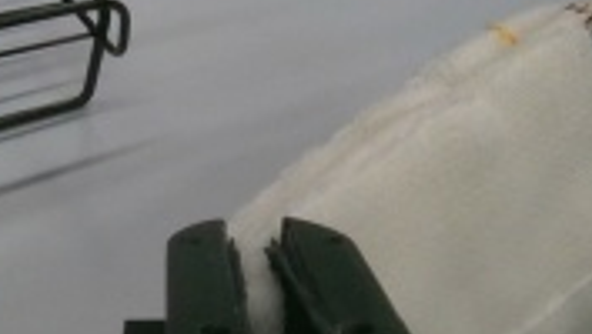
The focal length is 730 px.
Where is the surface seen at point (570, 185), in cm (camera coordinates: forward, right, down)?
(13.8, 4.8, 0.4)

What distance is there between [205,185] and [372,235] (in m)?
0.15

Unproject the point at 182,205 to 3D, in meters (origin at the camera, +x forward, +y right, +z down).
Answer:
(0.241, -0.038, 0.013)

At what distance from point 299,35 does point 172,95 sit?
8.5cm

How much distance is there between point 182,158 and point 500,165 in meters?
0.15

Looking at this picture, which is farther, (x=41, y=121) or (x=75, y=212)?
(x=41, y=121)

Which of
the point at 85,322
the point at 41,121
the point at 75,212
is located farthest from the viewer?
the point at 41,121

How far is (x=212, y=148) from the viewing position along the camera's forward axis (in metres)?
0.27

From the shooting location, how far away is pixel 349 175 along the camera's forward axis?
0.11 meters

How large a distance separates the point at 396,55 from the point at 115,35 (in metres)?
0.13

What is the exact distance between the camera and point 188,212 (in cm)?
24.0

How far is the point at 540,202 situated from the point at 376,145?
3.6 cm

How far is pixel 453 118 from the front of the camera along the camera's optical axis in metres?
0.12

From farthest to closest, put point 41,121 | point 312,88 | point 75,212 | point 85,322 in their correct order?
point 312,88 → point 41,121 → point 75,212 → point 85,322

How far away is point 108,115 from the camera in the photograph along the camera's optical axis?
10.28 inches

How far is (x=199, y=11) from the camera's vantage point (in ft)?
1.09

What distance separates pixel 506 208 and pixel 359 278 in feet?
0.17

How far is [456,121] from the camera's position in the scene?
0.12m

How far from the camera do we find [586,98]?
14.0 centimetres

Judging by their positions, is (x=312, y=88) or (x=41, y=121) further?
(x=312, y=88)

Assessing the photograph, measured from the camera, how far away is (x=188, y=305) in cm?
8.2

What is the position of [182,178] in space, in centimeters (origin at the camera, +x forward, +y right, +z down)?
(25.0, -4.0, 0.4)

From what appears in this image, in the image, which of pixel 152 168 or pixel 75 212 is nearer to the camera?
pixel 75 212
